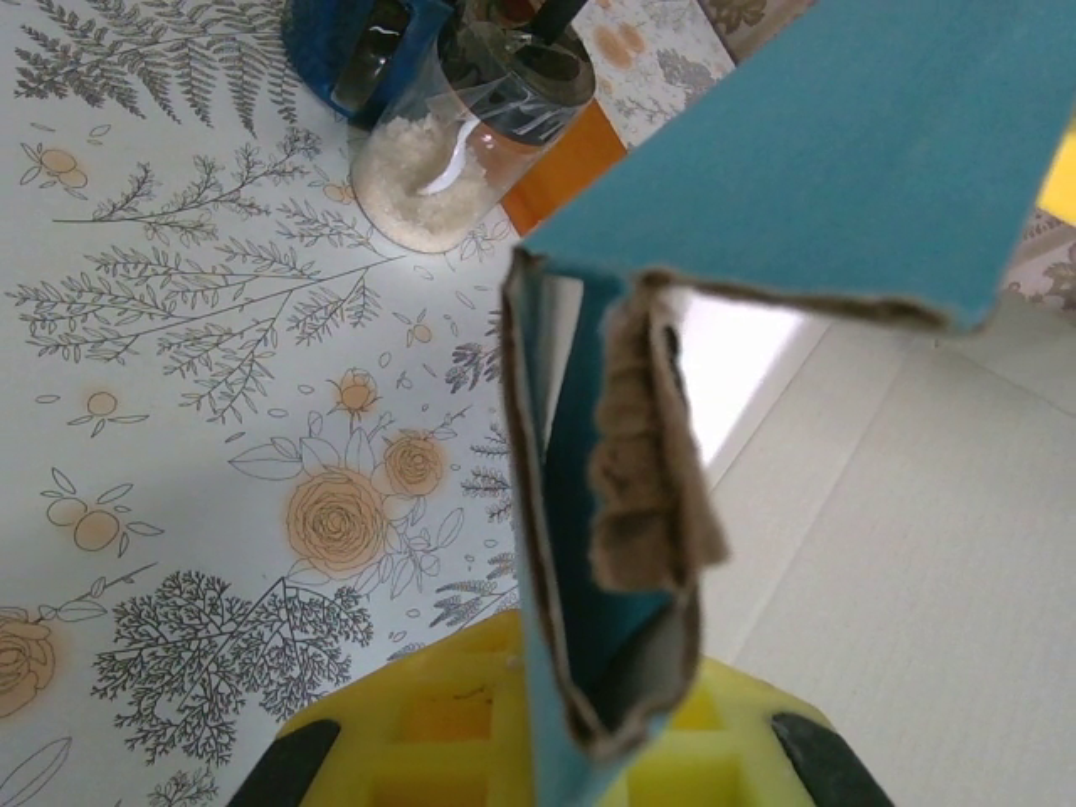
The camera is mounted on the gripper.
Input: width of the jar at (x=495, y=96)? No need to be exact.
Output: 6 cm
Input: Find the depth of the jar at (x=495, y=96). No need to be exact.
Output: 24 cm
